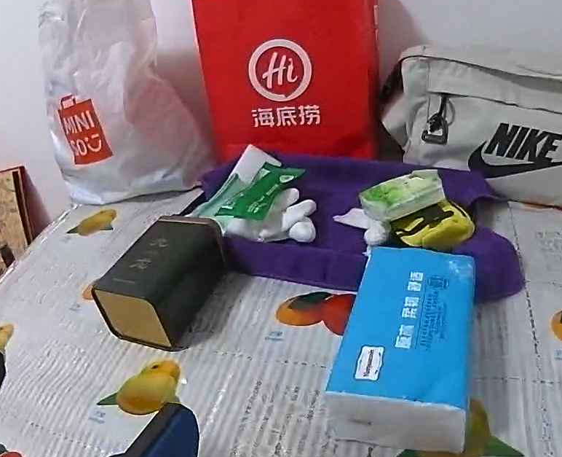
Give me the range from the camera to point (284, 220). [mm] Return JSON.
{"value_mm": 485}
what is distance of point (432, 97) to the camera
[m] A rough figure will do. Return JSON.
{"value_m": 0.52}
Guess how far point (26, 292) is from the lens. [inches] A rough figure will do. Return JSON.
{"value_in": 20}
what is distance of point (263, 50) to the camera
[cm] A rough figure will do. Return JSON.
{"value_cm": 56}
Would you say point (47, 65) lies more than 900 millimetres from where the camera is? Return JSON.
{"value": false}
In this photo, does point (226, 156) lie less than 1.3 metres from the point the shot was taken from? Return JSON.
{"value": true}
